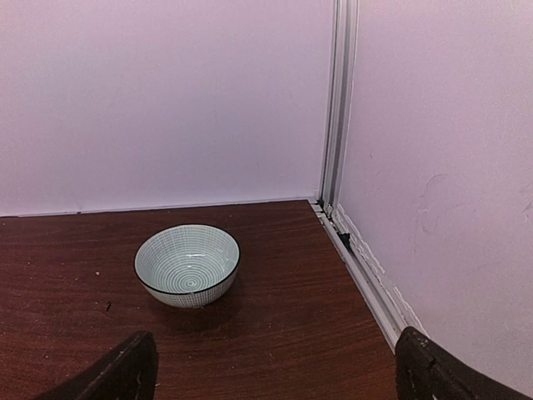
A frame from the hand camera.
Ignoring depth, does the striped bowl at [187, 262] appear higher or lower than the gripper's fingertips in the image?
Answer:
The striped bowl at [187, 262] is higher in the image.
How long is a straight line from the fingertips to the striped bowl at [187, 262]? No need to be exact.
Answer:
The striped bowl at [187, 262] is 24 centimetres away.
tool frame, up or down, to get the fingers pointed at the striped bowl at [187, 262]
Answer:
Move down.
